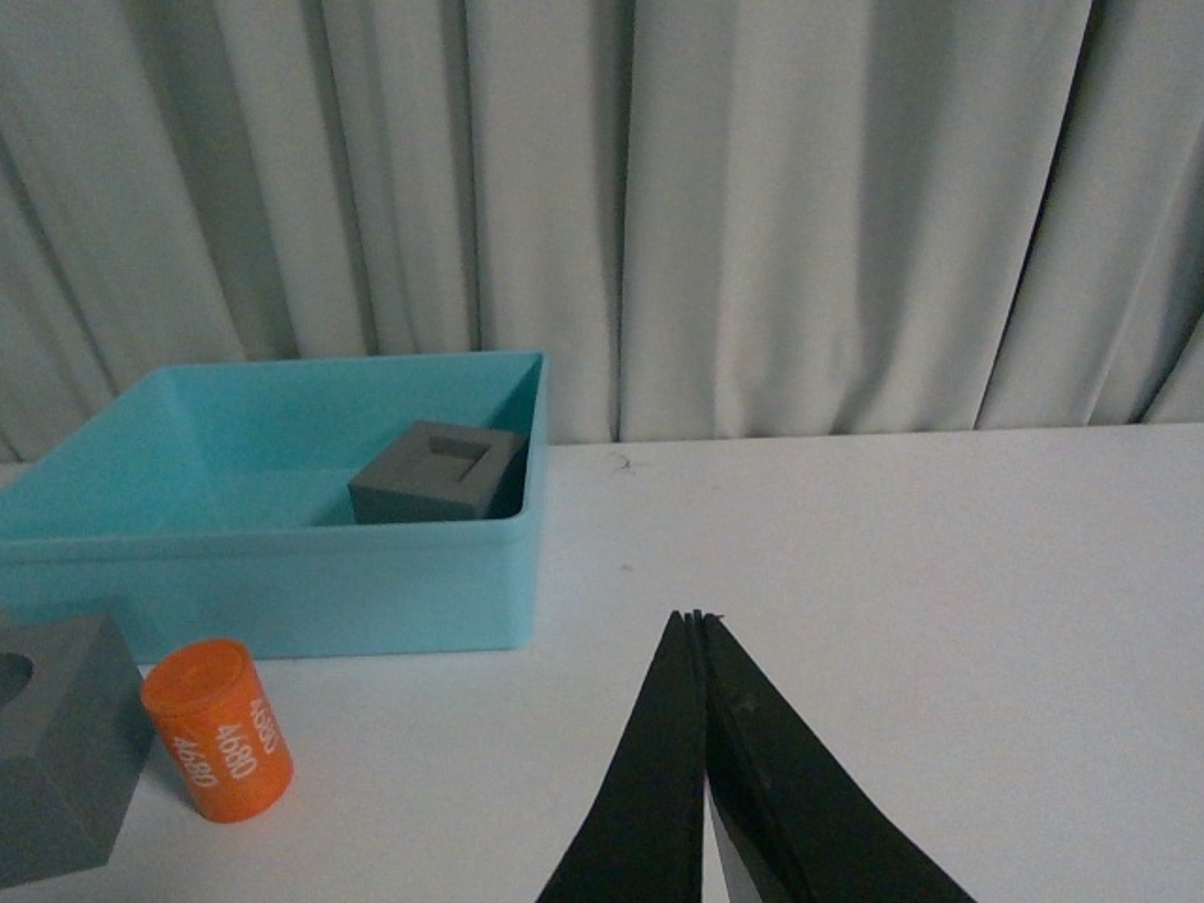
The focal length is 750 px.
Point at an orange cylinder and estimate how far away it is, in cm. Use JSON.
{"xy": [202, 695], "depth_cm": 32.8}
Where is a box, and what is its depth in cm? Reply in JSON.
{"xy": [190, 516], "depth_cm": 59.6}
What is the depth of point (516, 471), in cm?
49.7
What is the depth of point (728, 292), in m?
0.584
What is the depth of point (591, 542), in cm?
55.1
